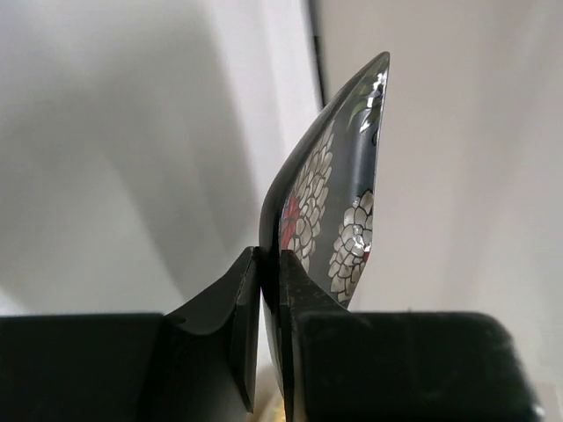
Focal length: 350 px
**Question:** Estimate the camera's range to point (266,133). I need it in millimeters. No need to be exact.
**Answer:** 319

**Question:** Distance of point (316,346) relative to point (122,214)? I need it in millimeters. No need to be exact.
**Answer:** 160

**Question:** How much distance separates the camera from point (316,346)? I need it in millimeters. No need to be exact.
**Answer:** 32

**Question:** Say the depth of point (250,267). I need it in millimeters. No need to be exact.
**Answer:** 116

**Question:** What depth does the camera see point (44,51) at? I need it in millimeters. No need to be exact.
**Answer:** 128

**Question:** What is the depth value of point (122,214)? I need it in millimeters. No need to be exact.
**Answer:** 169

